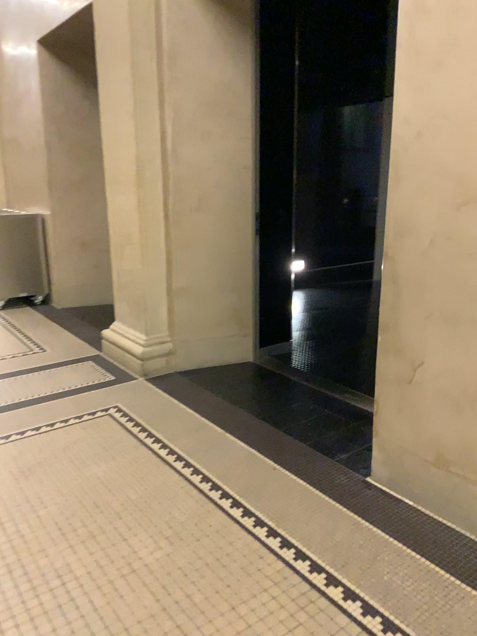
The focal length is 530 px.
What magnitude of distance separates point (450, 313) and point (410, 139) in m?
0.67

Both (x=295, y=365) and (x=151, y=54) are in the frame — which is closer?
(x=151, y=54)

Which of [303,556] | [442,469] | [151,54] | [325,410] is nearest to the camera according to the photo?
[303,556]

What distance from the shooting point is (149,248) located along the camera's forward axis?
3645 mm

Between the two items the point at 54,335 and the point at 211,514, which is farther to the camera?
the point at 54,335

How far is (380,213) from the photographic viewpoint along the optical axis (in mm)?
2168

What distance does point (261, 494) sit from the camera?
2309 millimetres

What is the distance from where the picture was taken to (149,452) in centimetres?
267

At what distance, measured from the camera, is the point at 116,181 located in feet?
12.1

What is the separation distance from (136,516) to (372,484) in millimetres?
1039

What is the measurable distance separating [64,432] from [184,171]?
6.01 feet

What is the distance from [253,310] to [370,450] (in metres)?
1.68

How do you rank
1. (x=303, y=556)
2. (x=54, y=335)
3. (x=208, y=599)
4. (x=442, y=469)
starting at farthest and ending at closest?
(x=54, y=335) → (x=442, y=469) → (x=303, y=556) → (x=208, y=599)

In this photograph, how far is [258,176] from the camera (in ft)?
12.4

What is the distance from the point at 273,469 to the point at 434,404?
2.75ft

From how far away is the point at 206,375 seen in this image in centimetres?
375

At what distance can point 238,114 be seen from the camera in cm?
361

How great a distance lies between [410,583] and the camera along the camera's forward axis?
178 centimetres

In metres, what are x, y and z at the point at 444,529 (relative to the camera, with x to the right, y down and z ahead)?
(0.81, 0.85, 2.06)

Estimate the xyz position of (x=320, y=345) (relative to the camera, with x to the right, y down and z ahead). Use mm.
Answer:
(578, 239, 3670)

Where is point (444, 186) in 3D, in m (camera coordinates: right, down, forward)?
(0.75, -0.45, 1.90)

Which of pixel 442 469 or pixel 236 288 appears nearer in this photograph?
pixel 442 469

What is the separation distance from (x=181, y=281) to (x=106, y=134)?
1.14 metres
